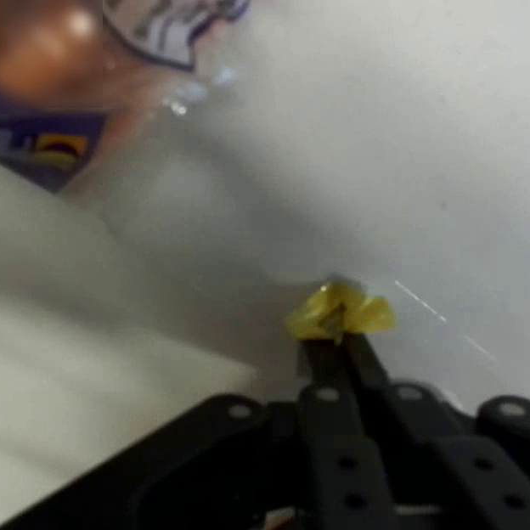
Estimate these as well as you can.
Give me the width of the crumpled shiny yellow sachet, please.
about 15 mm
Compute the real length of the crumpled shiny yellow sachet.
about 26 mm
